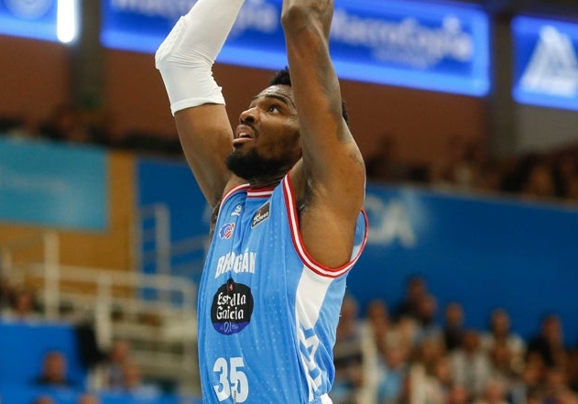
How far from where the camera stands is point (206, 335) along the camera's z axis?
5004 millimetres

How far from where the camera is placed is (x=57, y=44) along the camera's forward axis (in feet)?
75.0

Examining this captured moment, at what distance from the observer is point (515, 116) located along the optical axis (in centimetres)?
2605

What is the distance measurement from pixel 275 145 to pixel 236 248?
0.35 m

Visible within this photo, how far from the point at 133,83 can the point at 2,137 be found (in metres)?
4.63

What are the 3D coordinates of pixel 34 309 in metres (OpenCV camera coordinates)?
(-2.74, 1.15, 17.61)

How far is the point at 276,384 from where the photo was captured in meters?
4.83

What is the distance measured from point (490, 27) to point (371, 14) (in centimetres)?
213

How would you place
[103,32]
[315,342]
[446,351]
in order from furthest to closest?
[103,32]
[446,351]
[315,342]

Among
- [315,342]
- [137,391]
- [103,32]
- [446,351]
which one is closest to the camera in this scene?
[315,342]

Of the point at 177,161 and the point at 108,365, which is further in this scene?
the point at 177,161

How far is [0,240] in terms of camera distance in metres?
19.3

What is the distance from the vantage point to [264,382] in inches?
190

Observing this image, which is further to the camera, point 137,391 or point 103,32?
point 103,32

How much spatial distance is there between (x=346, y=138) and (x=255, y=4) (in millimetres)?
19453

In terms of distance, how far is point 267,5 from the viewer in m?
24.2

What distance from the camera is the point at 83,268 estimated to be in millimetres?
19831

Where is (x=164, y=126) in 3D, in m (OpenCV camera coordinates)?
(-1.80, -1.08, 23.74)

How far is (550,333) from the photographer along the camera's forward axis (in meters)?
21.9

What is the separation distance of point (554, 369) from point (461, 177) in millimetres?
3571

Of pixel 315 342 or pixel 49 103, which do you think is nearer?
pixel 315 342

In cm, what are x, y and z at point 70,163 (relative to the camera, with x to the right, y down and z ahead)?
(-262, -46, 1966)

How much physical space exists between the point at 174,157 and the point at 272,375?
16260 mm
